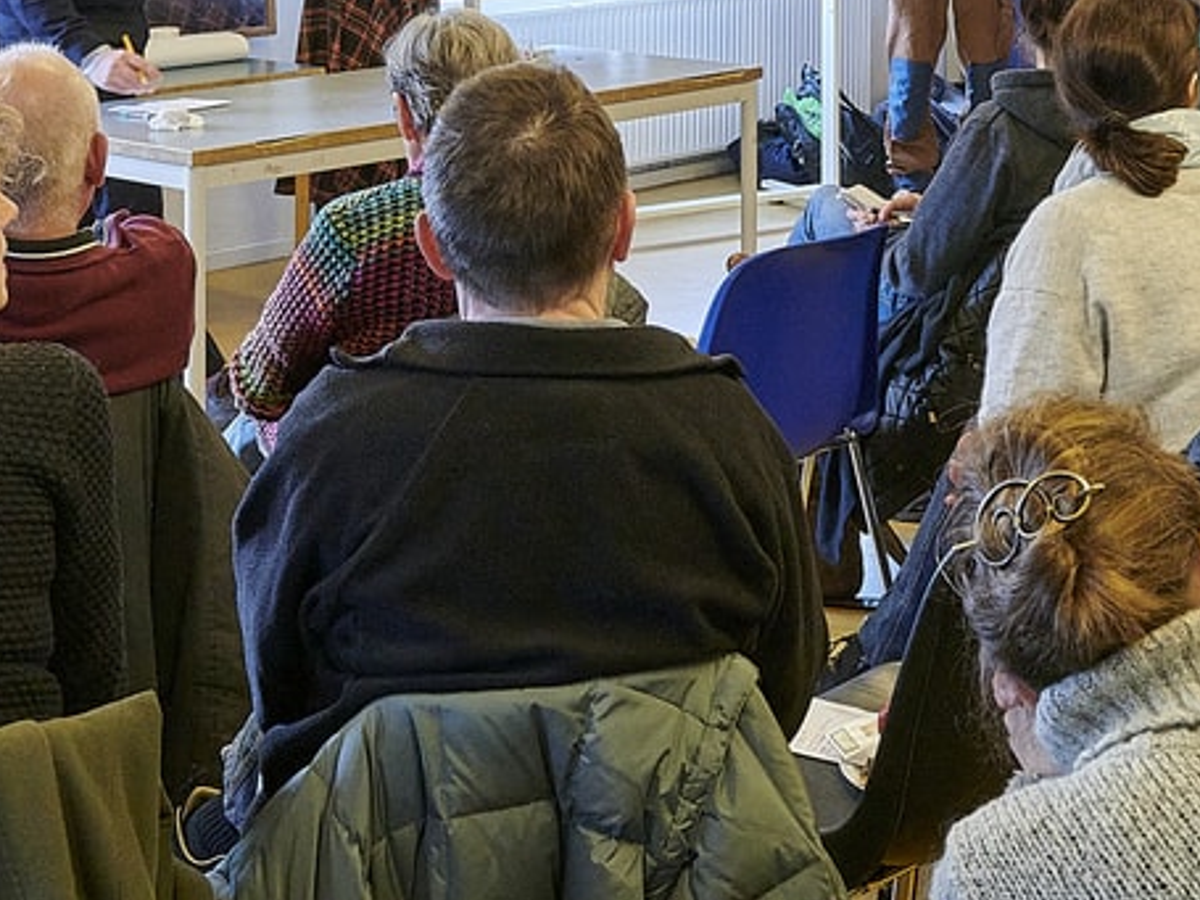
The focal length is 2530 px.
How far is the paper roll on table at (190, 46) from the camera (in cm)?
567.2
